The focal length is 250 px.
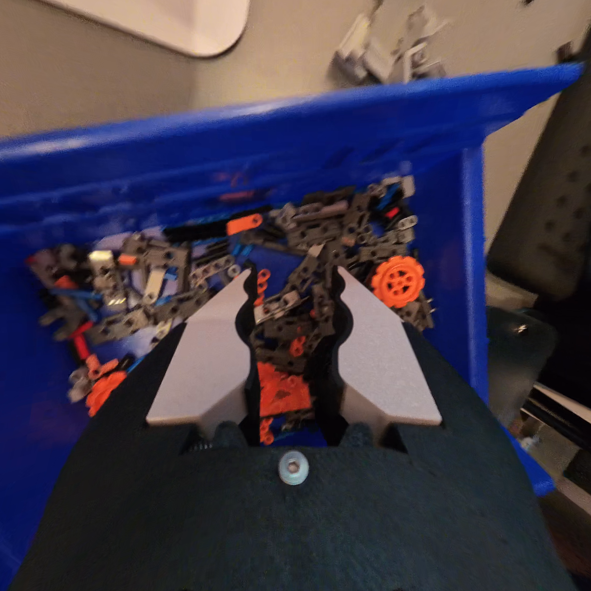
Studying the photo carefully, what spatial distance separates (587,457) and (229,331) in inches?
110.02

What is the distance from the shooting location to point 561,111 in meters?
0.207

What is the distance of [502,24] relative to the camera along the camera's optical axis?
0.620 feet

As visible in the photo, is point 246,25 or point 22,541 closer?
point 22,541

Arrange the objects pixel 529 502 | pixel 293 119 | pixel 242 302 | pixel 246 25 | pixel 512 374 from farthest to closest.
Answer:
1. pixel 512 374
2. pixel 246 25
3. pixel 242 302
4. pixel 293 119
5. pixel 529 502

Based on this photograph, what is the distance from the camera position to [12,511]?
11.3 centimetres

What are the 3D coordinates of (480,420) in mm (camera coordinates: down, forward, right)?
(31, 61, 46)

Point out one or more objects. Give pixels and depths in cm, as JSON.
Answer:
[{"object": "blue bin", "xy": [287, 153], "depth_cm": 10.3}]

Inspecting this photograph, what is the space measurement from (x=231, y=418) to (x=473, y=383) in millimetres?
194

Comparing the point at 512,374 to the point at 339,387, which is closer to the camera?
the point at 339,387

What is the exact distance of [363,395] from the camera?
6.7 cm

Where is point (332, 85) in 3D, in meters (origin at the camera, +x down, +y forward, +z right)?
(-0.146, 0.172, 0.026)

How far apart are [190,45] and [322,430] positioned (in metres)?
0.278

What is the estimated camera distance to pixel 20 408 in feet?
0.414

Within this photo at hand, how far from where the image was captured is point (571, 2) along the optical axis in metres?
0.197

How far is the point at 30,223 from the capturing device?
0.107 m

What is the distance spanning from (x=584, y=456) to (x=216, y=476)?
9.224 ft

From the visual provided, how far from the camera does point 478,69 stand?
192 mm
